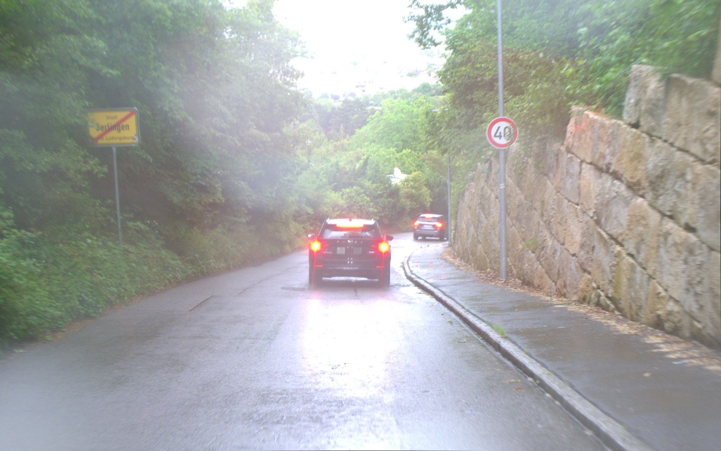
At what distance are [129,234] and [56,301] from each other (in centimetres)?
1035

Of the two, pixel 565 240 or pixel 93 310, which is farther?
pixel 565 240

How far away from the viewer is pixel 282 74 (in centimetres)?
4551

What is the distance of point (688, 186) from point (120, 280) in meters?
9.65

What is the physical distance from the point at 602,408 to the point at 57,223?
481 inches

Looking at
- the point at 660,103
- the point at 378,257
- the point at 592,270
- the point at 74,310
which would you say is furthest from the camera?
the point at 378,257

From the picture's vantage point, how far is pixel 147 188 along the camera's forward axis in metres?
28.5

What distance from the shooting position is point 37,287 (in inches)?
545

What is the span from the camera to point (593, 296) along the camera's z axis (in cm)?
1774

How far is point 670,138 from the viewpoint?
1404 cm

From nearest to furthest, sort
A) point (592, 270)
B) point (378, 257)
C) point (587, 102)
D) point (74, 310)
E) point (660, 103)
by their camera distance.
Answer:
point (660, 103) → point (74, 310) → point (592, 270) → point (587, 102) → point (378, 257)

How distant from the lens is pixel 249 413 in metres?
9.53

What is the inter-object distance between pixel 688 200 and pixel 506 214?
16604mm

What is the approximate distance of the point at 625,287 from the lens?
15557 millimetres

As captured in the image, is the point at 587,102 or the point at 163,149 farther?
the point at 163,149

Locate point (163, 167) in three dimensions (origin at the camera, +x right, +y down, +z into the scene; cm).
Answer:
(-433, -119, 2869)

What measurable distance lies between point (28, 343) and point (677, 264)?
273 inches

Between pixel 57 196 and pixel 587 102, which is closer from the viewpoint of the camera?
pixel 57 196

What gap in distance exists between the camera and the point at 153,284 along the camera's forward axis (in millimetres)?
22385

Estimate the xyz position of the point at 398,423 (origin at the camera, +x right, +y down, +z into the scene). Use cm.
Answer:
(28, 141, 906)

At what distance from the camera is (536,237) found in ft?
78.2

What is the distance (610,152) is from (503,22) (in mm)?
27631

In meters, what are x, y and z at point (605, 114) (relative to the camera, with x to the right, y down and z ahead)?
(3.49, -1.50, 18.16)
